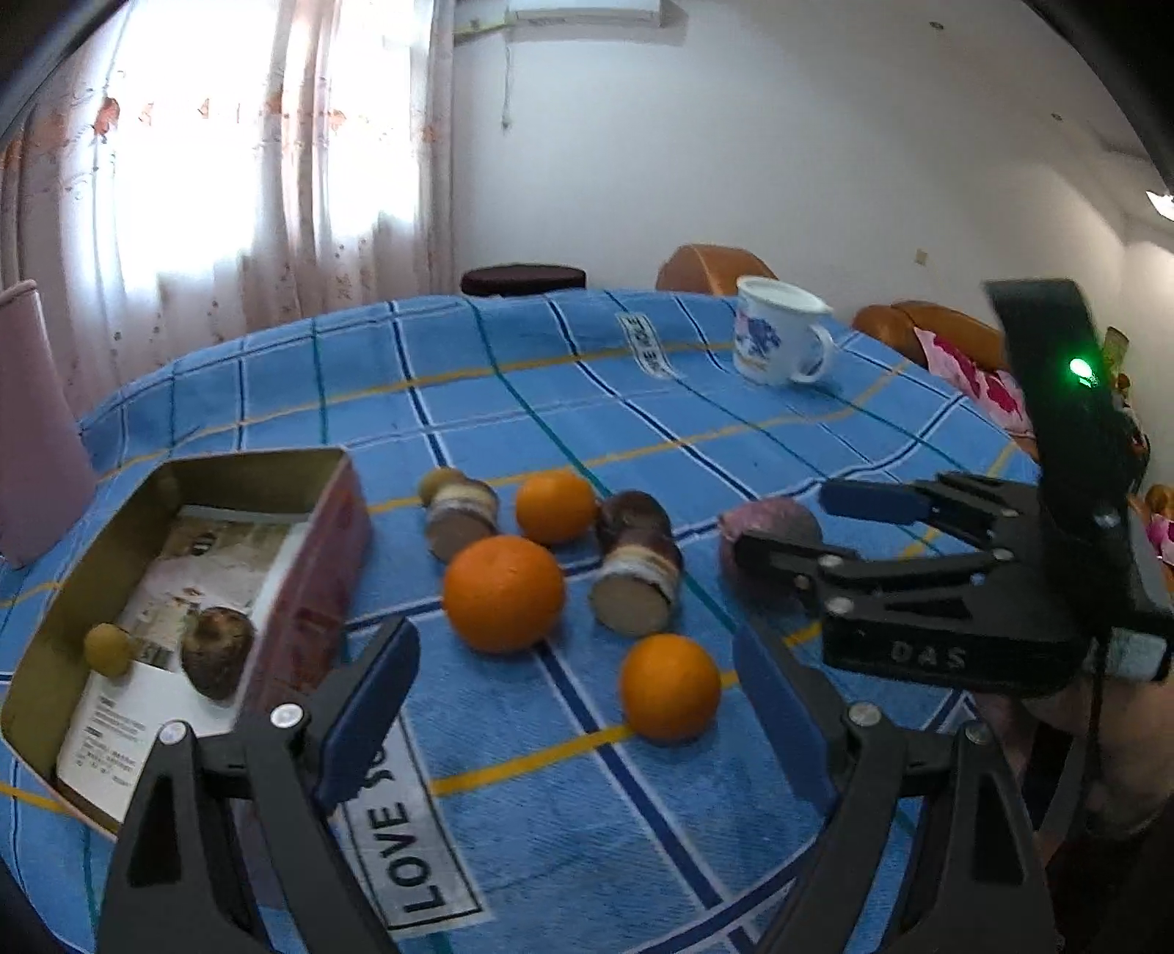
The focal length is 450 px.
grip width for the orange at column 503, row 597: 4.5cm
viewer distance to the dark stool at column 499, row 279: 183.5cm
